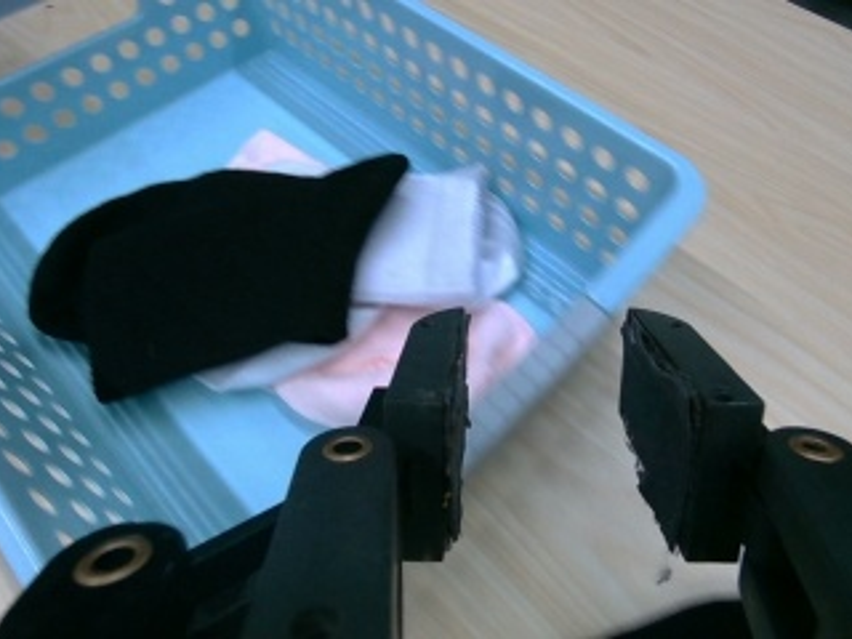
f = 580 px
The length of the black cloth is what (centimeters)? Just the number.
14.5
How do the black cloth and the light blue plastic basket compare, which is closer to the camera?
black cloth
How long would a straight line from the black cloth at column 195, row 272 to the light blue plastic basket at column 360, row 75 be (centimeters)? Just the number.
13.5
